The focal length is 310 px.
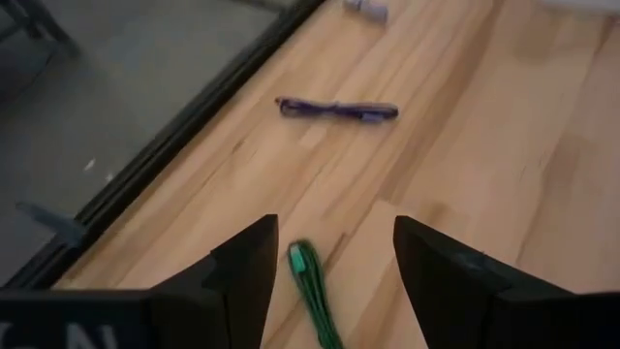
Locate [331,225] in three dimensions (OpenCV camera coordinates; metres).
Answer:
(0.021, 0.050, 0.325)

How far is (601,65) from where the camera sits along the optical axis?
1.238ft

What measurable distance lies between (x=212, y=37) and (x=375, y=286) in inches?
83.65

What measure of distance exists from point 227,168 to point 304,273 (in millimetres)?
165

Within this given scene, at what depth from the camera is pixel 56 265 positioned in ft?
1.099

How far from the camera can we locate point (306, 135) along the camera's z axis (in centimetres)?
39.0

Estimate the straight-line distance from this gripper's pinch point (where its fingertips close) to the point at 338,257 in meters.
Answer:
0.207

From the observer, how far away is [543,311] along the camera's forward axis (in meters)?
0.048

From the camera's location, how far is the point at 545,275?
27.2 cm

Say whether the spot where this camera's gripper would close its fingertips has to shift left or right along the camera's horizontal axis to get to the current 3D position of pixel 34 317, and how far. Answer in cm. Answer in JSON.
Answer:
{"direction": "left", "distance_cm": 4.1}

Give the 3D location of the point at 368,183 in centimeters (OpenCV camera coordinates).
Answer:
(6.2, 0.7, 34.3)

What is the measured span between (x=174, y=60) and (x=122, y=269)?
1.935 meters

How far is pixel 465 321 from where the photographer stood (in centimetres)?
6.7

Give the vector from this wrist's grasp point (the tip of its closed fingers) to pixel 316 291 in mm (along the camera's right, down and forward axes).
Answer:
(-6, 85, 177)

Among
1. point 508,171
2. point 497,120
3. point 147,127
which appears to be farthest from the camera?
point 147,127

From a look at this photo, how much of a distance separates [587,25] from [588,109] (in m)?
0.151

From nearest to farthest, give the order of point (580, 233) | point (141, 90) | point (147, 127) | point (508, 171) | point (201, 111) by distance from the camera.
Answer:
1. point (580, 233)
2. point (508, 171)
3. point (201, 111)
4. point (147, 127)
5. point (141, 90)

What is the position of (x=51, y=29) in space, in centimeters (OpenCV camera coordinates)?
(-181.2, -103.0, 216.2)

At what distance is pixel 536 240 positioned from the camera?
288 mm

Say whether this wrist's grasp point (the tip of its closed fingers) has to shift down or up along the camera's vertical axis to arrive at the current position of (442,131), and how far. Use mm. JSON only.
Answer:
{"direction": "up", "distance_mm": 73}

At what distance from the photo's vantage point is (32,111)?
1.889 meters

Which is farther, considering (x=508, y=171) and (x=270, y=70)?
(x=270, y=70)

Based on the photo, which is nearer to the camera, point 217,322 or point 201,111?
point 217,322

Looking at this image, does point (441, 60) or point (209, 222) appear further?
point (441, 60)

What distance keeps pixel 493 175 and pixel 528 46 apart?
0.709ft

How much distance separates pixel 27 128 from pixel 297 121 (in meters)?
2.188

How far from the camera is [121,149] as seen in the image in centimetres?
162.3
